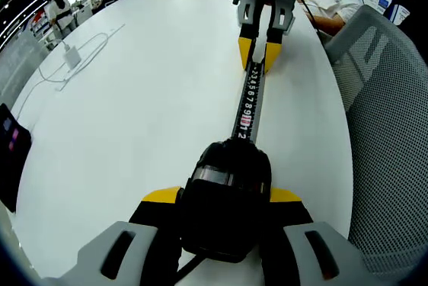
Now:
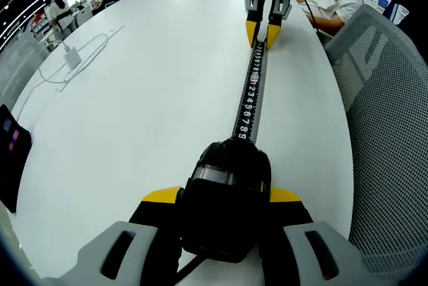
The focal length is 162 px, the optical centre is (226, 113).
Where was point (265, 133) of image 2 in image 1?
[265, 133]
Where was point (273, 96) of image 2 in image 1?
[273, 96]
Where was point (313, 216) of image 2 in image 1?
[313, 216]
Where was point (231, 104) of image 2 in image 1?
[232, 104]
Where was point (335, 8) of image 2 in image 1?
[336, 8]
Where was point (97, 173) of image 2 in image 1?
[97, 173]
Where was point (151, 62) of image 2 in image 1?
[151, 61]
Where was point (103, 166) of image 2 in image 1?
[103, 166]
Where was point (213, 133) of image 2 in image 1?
[212, 133]
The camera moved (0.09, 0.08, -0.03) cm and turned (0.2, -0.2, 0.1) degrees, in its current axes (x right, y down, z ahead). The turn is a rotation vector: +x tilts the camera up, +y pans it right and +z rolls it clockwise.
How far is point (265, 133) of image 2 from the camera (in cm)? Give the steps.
Match in image 1: (265, 133)
Lens distortion: small
With the camera's turn undone = (265, 133) rotated by (-0.2, 0.2, -0.1) degrees = (266, 134)
Disparity in x = 266 - 265 = 1 px, too small to triangulate
Estimated depth ≈ 18.5 cm
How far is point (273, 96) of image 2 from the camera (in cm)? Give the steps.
Match in image 1: (273, 96)
Lens distortion: small
With the camera's turn undone = (273, 96) rotated by (-0.2, 0.2, -0.1) degrees = (274, 96)
Disparity in x = 274 - 273 = 1 px, too small to triangulate
Estimated depth ≈ 21.8 cm
